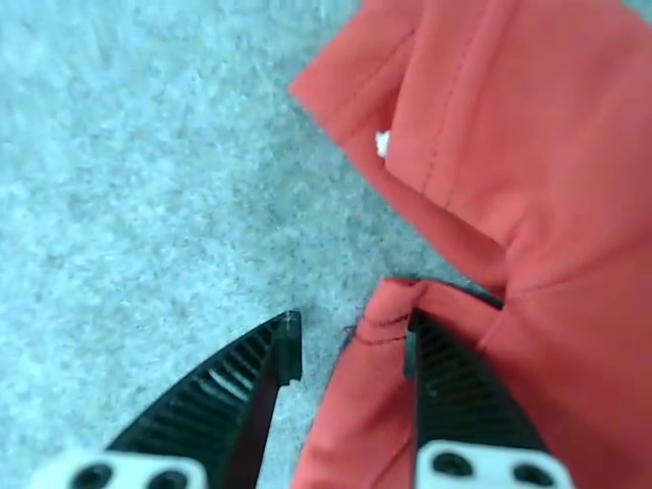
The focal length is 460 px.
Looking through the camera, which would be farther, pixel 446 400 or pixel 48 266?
pixel 48 266

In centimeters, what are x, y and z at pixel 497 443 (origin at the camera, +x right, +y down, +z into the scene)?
(3.2, 3.5, 8.1)

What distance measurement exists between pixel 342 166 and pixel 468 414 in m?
0.06

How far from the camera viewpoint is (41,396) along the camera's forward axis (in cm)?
13.9

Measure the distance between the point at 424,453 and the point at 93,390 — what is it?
10.4 centimetres

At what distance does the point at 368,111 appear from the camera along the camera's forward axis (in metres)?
0.11

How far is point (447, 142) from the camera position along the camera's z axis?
0.11m

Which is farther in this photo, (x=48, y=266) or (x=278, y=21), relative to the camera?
(x=48, y=266)

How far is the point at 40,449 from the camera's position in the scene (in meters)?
0.14

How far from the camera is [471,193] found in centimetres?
10.9

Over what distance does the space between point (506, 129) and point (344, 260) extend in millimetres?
50

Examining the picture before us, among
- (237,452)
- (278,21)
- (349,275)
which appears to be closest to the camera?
(237,452)

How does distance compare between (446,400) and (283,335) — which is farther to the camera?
(283,335)

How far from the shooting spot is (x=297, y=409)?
13.4 centimetres

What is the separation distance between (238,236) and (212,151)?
0.075ft

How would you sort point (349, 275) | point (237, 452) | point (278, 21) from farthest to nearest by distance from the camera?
point (349, 275) > point (278, 21) > point (237, 452)

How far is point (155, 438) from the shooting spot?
84 millimetres

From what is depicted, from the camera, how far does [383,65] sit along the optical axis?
106mm

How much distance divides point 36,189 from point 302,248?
0.07 m

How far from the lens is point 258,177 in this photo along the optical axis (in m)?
0.12

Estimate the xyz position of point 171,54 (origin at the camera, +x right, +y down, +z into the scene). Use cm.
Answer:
(-3.3, -4.3, 10.7)

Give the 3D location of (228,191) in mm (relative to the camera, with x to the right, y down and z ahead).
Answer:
(-22, -13, 118)

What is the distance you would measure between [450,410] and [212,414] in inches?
1.81
